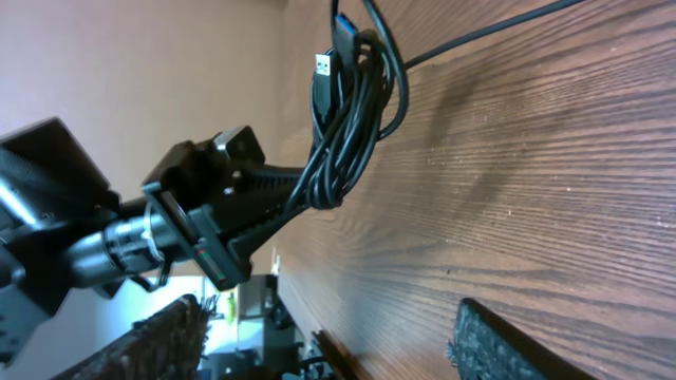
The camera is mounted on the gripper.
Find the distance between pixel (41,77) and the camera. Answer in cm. 77.6 cm.
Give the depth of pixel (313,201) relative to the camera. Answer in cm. I'd estimate 22.5 cm.
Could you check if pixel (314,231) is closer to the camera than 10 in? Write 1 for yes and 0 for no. 0
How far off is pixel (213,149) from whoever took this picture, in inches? Maybe 10.0 in.
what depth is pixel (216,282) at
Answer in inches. Around 9.5 in.
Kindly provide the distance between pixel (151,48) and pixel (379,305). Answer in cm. It's about 84.5 cm.
